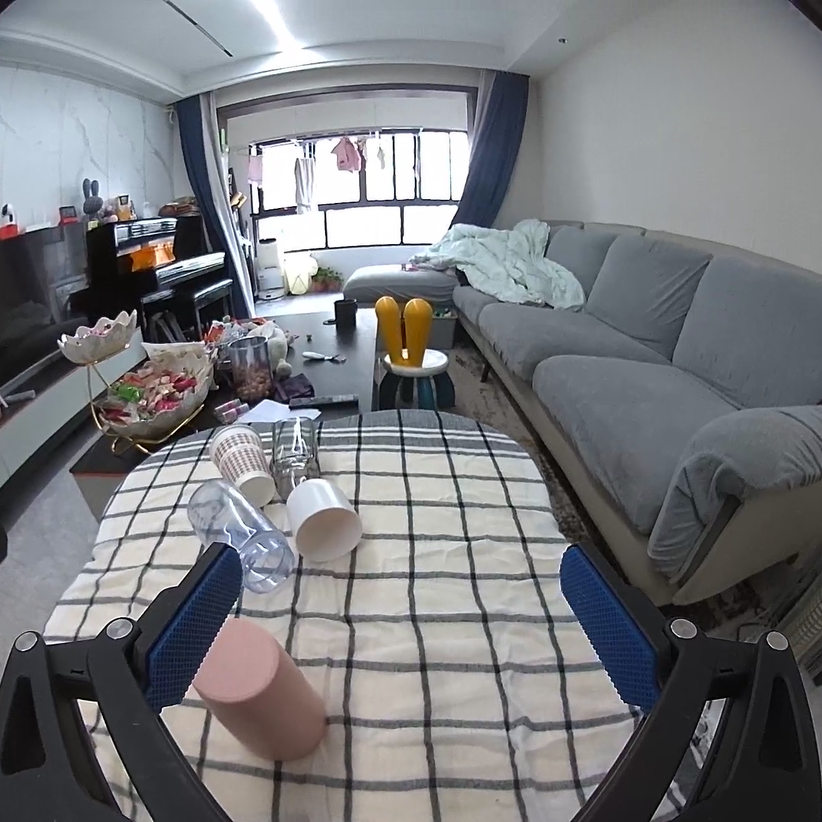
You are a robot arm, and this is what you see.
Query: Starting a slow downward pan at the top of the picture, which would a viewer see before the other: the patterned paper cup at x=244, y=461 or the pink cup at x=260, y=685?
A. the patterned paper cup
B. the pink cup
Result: A. the patterned paper cup
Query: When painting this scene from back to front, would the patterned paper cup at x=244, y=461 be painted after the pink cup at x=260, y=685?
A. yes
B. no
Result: B. no
